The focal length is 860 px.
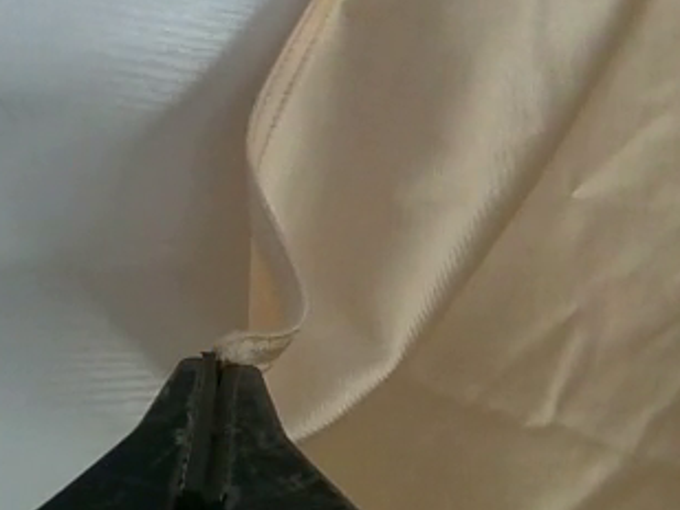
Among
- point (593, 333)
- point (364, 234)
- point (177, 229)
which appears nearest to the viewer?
point (177, 229)

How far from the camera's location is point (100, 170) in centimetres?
22.6

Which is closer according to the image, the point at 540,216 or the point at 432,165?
the point at 432,165

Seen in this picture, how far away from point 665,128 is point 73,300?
0.716 ft

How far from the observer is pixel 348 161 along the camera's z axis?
259mm

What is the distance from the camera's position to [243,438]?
0.340 ft

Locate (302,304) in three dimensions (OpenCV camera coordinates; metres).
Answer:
(-0.011, 0.015, 0.253)

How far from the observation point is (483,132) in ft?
0.894

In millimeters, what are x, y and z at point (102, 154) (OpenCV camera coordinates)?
(-63, -27, 225)

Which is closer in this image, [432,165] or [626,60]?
[432,165]

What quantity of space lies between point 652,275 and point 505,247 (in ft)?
0.235

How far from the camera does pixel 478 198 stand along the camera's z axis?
275mm

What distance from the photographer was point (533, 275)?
0.305 m

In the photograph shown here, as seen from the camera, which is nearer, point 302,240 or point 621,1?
point 302,240

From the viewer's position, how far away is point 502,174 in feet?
0.909

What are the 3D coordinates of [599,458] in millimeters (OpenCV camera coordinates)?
(98, 77, 334)

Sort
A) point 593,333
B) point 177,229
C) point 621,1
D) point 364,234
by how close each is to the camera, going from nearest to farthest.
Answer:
point 177,229
point 364,234
point 621,1
point 593,333

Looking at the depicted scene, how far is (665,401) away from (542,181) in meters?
0.111

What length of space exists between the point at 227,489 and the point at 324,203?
17.5 centimetres

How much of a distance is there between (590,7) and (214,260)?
0.481 feet

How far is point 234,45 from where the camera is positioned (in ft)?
0.777

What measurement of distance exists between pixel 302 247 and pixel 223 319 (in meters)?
0.032

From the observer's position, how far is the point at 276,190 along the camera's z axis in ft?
0.815
